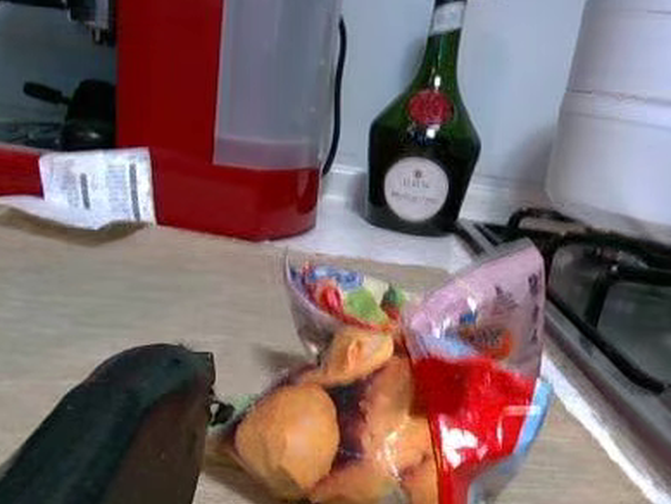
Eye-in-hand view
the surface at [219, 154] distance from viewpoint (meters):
0.476
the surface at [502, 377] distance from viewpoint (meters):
0.179
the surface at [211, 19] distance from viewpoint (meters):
0.454
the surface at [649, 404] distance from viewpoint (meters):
0.273
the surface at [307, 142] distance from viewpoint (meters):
0.520
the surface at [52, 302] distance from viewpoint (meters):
0.314
